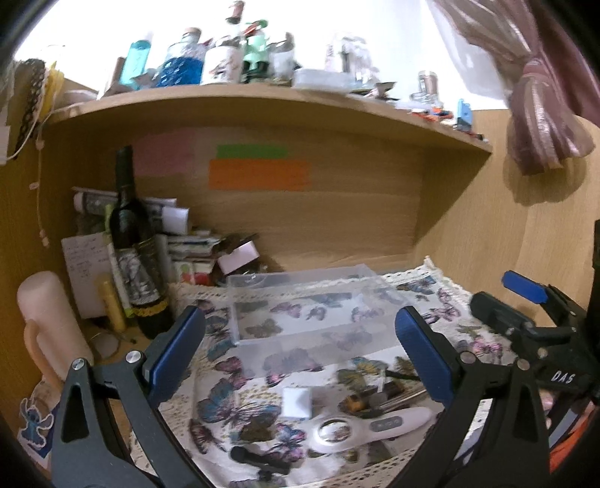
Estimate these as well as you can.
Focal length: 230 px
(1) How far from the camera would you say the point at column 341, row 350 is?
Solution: approx. 11.0 inches
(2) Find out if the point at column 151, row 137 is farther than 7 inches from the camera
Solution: yes
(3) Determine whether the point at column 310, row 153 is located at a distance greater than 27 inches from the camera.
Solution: no
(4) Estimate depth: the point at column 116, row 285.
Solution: approx. 11.2 inches
